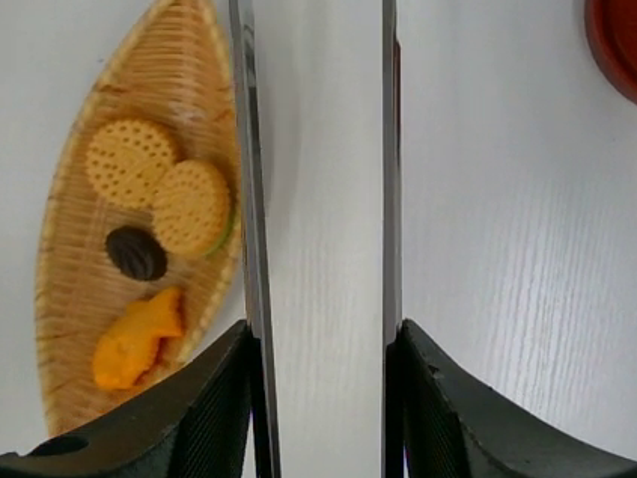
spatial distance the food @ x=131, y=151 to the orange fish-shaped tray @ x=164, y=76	4 centimetres.
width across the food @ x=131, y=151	4 centimetres.
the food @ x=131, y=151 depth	31 centimetres.
